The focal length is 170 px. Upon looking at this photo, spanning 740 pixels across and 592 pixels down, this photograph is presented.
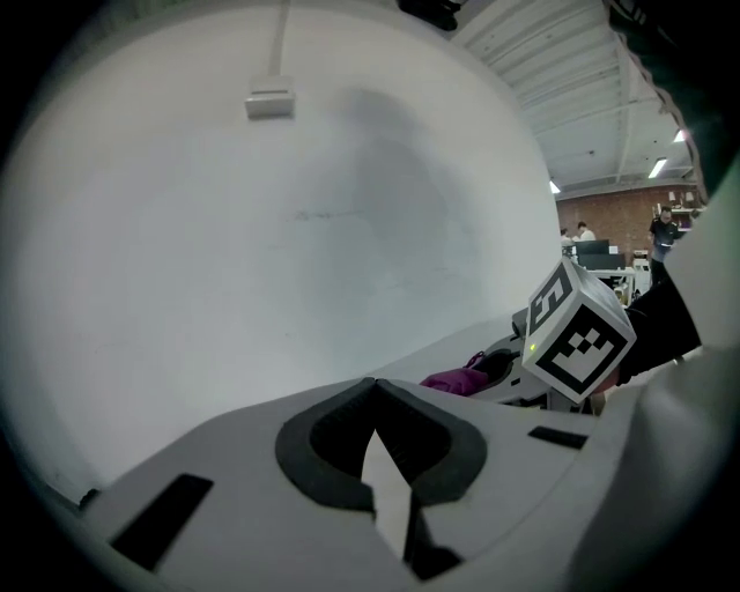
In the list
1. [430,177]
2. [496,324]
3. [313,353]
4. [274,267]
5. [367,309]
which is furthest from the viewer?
[496,324]

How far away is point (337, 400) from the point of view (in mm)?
76

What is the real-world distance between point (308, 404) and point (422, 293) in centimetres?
34.3

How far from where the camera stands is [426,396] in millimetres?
82

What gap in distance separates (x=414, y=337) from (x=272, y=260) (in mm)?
320

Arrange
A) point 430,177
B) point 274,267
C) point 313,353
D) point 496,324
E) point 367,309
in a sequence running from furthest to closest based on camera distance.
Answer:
point 496,324
point 430,177
point 367,309
point 313,353
point 274,267

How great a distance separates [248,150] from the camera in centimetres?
21.4

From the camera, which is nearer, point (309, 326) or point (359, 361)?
point (309, 326)

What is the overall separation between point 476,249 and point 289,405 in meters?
0.551

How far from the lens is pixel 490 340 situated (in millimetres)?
363

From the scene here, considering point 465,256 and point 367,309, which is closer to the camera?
point 367,309

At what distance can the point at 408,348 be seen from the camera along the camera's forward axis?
1.225 ft

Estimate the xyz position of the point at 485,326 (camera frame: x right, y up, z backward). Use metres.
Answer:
(0.317, -0.094, -0.433)

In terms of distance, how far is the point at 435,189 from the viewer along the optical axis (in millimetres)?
378

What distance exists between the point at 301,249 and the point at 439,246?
1.008 ft

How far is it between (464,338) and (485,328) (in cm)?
8.2

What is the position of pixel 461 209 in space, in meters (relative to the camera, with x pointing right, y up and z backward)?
(0.249, 0.230, -0.422)

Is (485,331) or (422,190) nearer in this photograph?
(422,190)

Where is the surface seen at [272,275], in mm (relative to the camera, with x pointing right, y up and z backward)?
(-159, 28, -256)

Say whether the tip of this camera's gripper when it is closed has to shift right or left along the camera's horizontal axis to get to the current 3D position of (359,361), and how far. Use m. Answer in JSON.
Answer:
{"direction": "left", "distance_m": 0.033}

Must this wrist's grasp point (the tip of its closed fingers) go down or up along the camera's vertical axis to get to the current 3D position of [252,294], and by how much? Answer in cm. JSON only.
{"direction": "up", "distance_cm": 5.2}

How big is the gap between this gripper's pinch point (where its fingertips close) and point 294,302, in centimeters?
21.5

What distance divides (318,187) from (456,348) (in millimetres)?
433

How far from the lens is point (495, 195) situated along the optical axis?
49.9 cm

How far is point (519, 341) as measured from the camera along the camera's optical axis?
0.164m

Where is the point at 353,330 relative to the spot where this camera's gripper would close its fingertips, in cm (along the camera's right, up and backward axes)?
(-4.2, -1.5, -20.7)

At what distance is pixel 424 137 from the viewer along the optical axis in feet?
1.170
